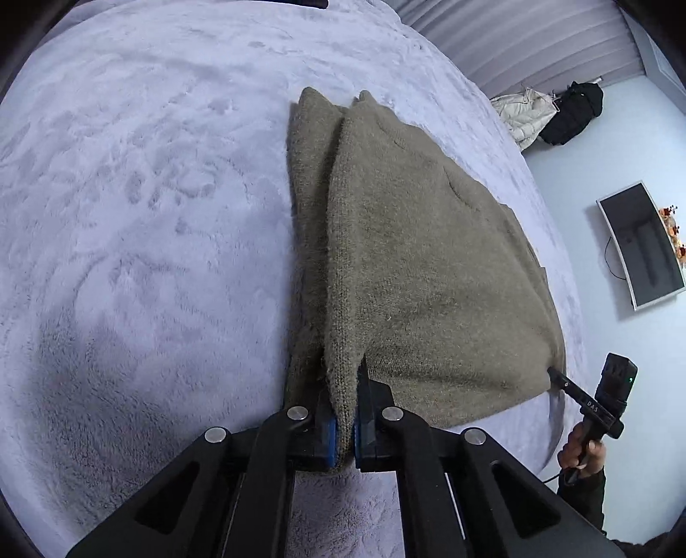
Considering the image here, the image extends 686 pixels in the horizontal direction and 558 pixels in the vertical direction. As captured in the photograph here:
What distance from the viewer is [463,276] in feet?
0.58

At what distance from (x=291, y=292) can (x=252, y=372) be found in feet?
0.13

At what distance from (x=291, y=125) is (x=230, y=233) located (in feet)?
0.31

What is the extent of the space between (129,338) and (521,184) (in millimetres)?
741

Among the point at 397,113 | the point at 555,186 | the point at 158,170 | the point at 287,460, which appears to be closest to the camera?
the point at 287,460

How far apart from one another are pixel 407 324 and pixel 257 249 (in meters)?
0.08

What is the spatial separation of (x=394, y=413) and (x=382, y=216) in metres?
0.11

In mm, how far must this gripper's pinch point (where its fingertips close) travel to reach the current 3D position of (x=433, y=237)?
104

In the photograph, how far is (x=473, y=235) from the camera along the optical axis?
215 millimetres

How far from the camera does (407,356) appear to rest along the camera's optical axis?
0.13m

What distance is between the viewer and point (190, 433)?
0.07 metres

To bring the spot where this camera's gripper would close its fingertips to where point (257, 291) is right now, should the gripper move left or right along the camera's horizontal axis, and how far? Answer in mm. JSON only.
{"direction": "left", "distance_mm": 35}

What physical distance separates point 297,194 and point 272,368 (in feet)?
0.28

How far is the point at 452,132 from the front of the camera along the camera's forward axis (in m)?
0.34

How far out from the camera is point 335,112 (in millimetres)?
161

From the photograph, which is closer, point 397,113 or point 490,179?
point 397,113

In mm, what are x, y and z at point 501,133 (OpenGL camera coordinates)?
(571, 586, -711)

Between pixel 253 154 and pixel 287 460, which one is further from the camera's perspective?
pixel 253 154

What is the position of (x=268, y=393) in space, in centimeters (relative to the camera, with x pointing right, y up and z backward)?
(-2.8, -3.7, -9.1)

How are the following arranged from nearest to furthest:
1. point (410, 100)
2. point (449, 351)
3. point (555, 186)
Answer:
point (449, 351), point (410, 100), point (555, 186)

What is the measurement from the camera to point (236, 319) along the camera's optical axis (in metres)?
0.09

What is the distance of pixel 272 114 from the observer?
0.14 meters

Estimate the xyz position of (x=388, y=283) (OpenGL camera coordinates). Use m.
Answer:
(0.022, 0.005, -0.135)

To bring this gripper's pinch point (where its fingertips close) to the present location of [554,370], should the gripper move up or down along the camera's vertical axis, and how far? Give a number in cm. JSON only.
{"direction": "down", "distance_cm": 7.4}

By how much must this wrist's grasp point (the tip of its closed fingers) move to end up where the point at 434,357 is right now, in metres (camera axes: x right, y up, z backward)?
(0.049, 0.000, -0.006)

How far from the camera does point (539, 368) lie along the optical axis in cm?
24.0
